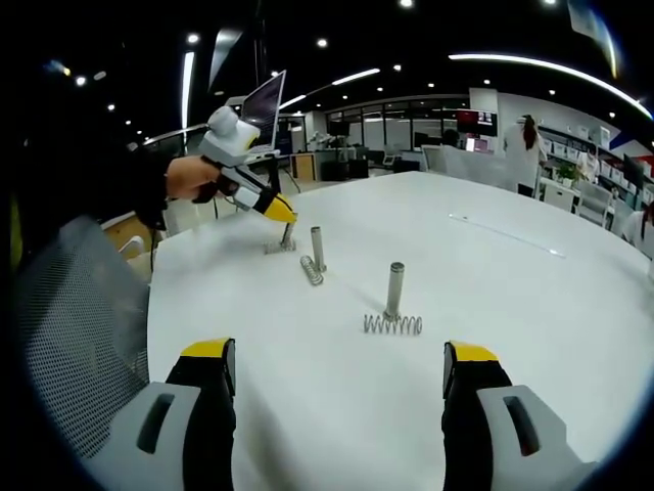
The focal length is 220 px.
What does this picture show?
A wide-angle view of a white table in an office-like room, with metal pins and springs on it, gripper jaws in the foreground and a hand holding another gripper device at the left.

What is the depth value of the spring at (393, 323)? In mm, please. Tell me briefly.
It's roughly 190 millimeters from the lens.

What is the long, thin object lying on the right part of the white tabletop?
It is a thin, straight, light-colored rod or strip.

